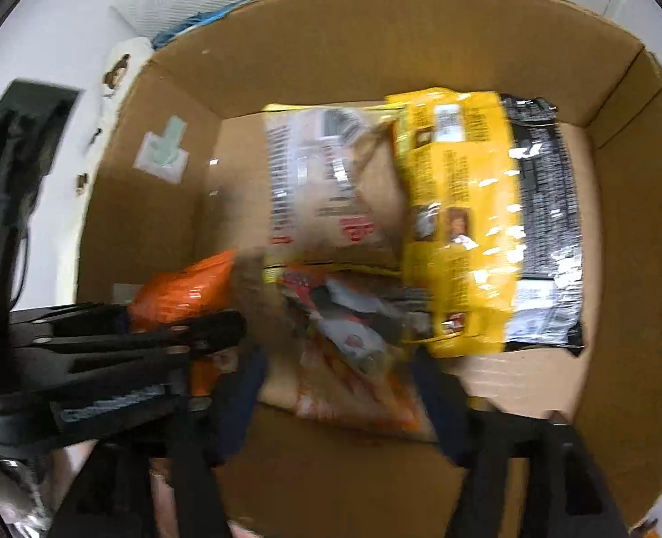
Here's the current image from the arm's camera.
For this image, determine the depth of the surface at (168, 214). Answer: roughly 21.7 cm
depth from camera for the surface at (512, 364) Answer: roughly 15.9 cm
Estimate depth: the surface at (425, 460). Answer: roughly 15.0 cm
